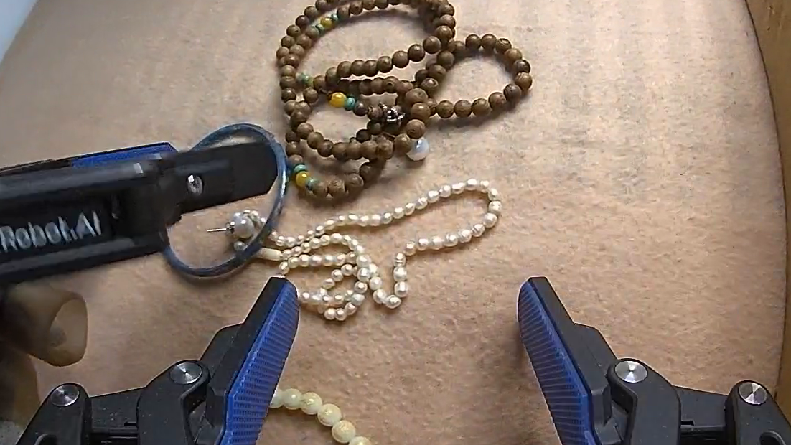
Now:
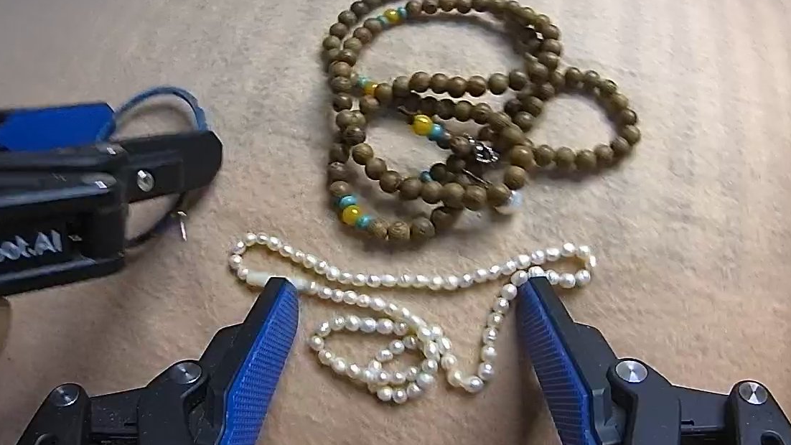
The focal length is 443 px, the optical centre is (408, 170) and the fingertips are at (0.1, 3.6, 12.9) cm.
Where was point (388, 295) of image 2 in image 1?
[331, 236]
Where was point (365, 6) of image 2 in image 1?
[307, 18]
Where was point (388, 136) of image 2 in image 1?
[328, 116]
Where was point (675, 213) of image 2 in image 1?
[571, 140]
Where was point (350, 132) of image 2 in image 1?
[294, 116]
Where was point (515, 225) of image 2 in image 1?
[426, 168]
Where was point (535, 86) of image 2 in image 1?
[436, 55]
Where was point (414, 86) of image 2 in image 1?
[341, 73]
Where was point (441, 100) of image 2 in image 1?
[362, 80]
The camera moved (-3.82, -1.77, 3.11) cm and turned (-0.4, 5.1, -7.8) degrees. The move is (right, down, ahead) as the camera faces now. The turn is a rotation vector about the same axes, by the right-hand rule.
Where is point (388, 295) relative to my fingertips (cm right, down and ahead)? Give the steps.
In image 1: (331, 236)
Lens distortion: small
Without the rotation = (331, 236) rotated by (0.4, -5.1, 7.8) degrees = (282, 220)
Parallax in x = 282 - 388 = -106 px
Pixels from centre = 282 - 408 = -126 px
Depth = (focal length * move right - pixels from centre * move ahead) / parallax = (443 * (-3.82) - (-126) * 3.11) / (-106) = (-1692.26 - (-391.86)) / (-106) = -1300.4 / (-106) = 12.3 cm
Right of the camera = (x - centre x) * depth / focal length = (388 - 408) * 12.3 / 443 = -0.6 cm
Down from the camera = (y - centre y) * depth / focal length = (295 - 170) * 12.3 / 443 = 3.5 cm
From the fingertips = (right, down, depth) - fingertips = (-0.6, 3.5, 12.3) - (0.1, 3.6, 12.9) = (-0.7, -0.1, -0.6) cm
Between the fingers? yes
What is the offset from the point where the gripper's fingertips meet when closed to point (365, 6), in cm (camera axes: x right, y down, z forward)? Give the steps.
In image 1: (307, 18)
Lens distortion: small
Without the rotation = (307, 18) rotated by (0.4, -5.1, 7.8) degrees = (287, -4)
Parallax in x = 287 - 365 = -78 px
Pixels from centre = 287 - 408 = -121 px
Depth = (focal length * move right - pixels from centre * move ahead) / parallax = (443 * (-3.82) - (-121) * 3.11) / (-78) = (-1692.26 - (-376.31)) / (-78) = -1315.95 / (-78) = 16.9 cm
Right of the camera: about -1.7 cm
Down from the camera: about -6.6 cm
From the fingertips = (right, down, depth) - fingertips = (-1.7, -6.6, 16.9) - (0.1, 3.6, 12.9) = (-1.8, -10.2, 4.0) cm
Between the fingers? no
